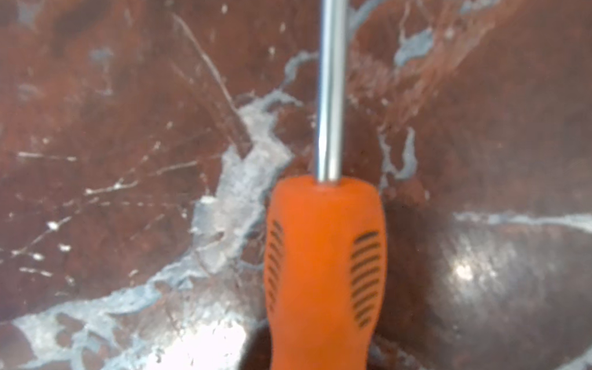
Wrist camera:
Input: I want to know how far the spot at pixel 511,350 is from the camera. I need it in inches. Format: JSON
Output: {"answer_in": 3.4}
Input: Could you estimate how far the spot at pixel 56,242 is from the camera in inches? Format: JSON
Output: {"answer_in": 3.6}
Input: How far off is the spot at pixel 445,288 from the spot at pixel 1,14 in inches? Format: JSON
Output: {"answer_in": 4.2}
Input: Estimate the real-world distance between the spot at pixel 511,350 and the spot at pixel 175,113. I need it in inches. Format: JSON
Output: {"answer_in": 3.5}
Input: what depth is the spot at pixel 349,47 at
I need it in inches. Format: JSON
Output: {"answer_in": 2.9}
